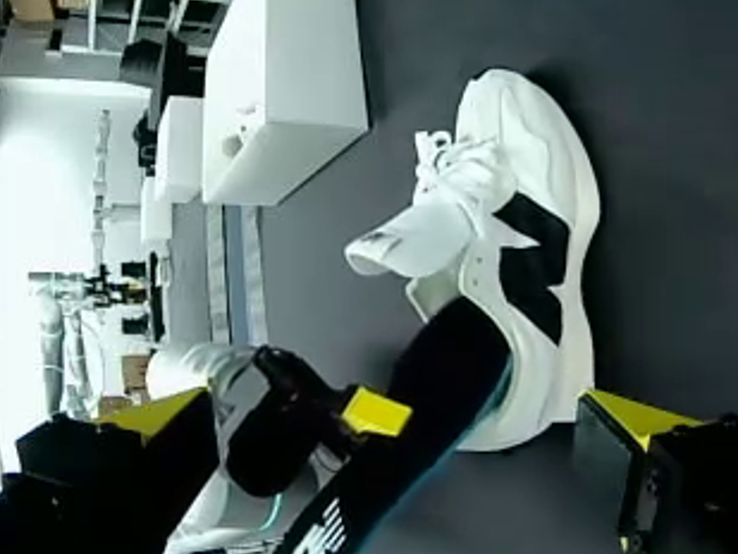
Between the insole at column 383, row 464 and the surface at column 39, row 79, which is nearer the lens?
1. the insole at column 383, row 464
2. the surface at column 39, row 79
1.
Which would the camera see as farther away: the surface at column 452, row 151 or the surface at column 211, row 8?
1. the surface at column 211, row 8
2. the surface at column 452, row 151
1.
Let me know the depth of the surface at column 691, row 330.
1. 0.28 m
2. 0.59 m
1.
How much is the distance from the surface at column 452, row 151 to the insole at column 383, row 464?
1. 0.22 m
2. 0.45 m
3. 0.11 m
1.
